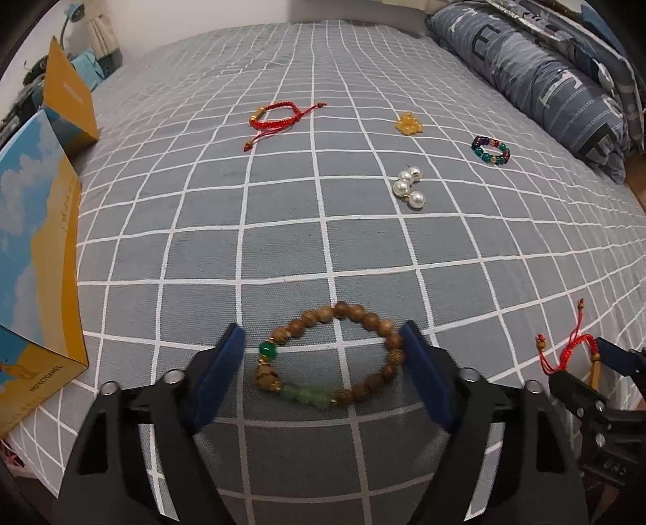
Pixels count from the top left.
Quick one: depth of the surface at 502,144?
~22.7 cm.
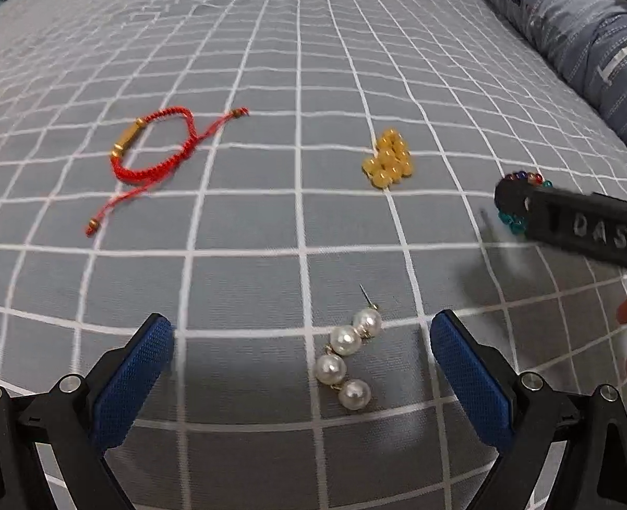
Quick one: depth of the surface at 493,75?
~31.9 cm.
